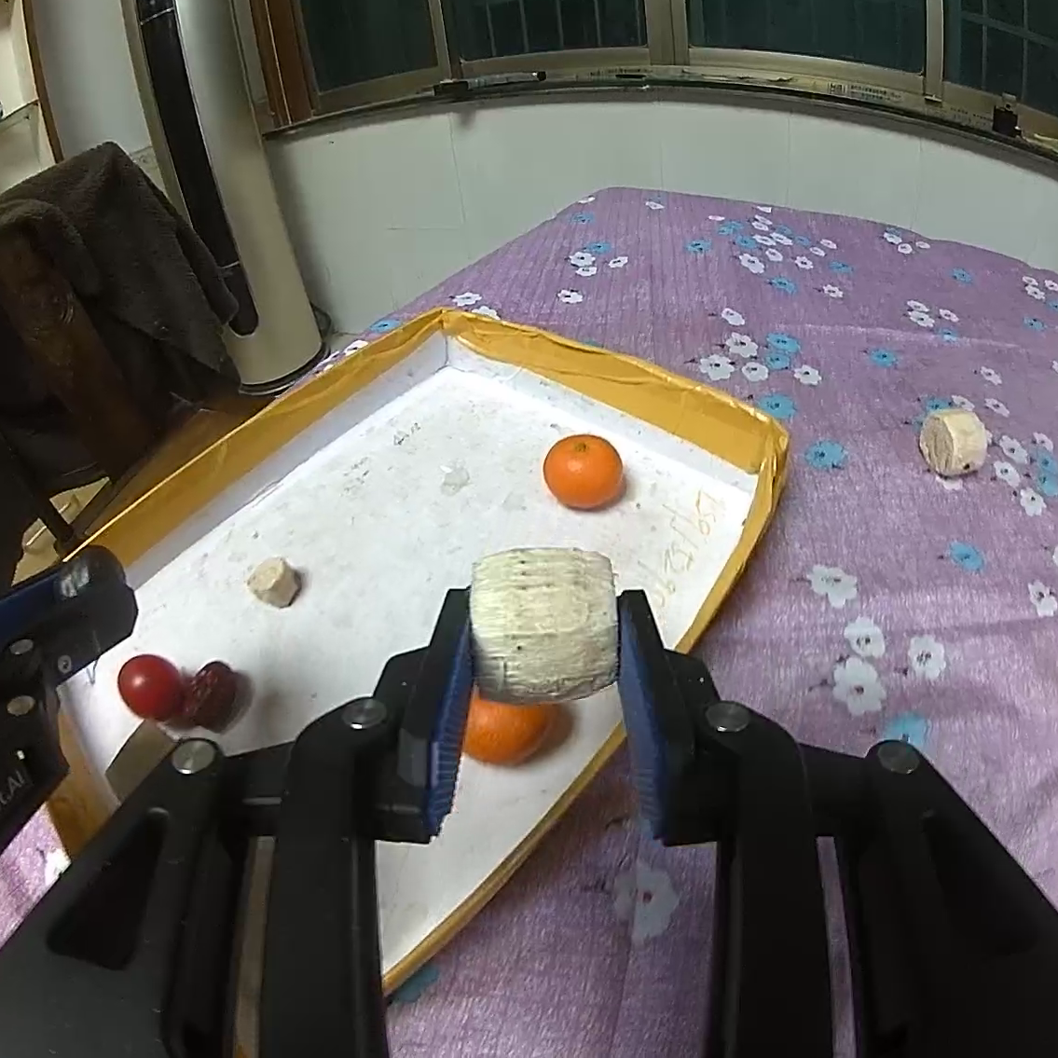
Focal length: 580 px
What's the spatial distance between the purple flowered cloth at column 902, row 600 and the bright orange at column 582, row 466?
About 14.9 centimeters
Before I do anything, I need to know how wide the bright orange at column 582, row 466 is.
About 3.4 centimeters
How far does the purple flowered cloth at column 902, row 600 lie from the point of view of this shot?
About 19.7 centimeters
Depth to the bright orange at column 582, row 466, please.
About 24.3 centimeters
